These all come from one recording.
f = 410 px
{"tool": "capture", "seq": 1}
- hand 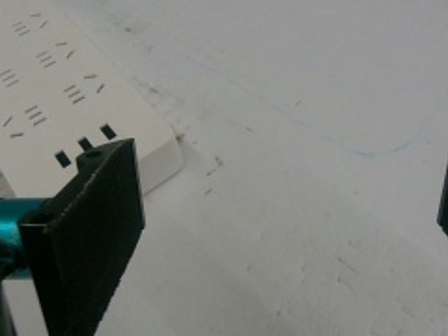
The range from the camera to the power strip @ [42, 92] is 25.9cm.
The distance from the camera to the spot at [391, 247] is 20.6cm.
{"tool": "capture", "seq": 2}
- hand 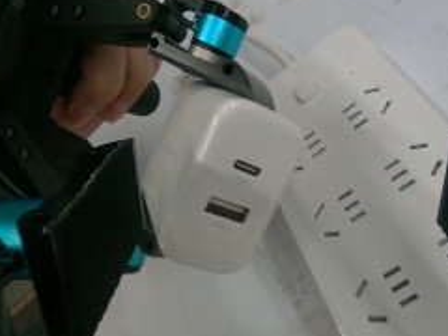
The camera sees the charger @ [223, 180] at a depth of 10.7cm.
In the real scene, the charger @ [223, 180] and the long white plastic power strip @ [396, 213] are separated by 9.7cm, point to point.
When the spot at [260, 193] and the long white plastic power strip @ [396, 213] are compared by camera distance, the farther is the long white plastic power strip @ [396, 213].
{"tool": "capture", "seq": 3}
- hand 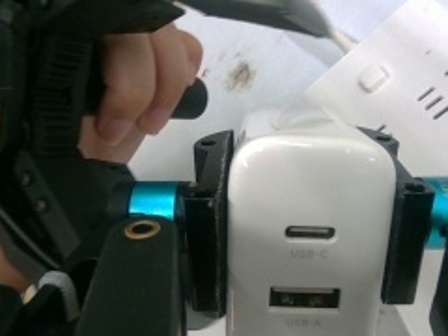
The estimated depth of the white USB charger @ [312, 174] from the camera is 8.0cm.
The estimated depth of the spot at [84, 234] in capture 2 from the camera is 8.2cm.
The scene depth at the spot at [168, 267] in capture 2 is 27.0cm.
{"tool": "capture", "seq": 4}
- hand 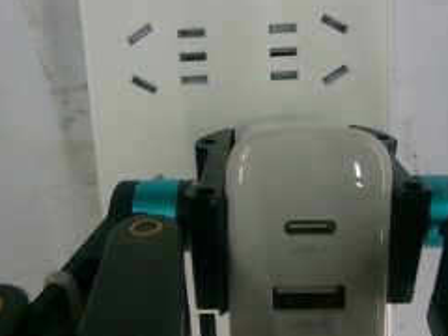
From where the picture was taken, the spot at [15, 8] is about 14.9cm away.
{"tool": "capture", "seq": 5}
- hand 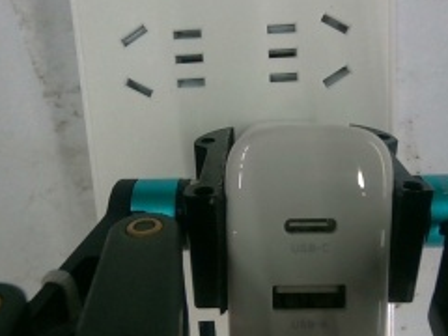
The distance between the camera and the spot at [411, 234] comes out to 8.3cm.
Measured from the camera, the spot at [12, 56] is 14.7cm away.
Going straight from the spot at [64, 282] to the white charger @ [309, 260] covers 4.7cm.
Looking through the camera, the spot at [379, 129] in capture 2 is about 19.0cm away.
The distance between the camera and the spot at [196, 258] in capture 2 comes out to 11.3cm.
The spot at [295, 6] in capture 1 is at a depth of 33.1cm.
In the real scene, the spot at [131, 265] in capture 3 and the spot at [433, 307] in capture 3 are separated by 5.9cm, point to point.
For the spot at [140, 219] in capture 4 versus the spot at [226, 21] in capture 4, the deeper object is the spot at [226, 21] in capture 4.
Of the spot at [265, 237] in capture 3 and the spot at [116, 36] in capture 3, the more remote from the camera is the spot at [116, 36] in capture 3.
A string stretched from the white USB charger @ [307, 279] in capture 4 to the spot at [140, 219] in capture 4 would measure 3.7cm.
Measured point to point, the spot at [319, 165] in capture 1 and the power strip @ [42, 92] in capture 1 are 17.5cm apart.
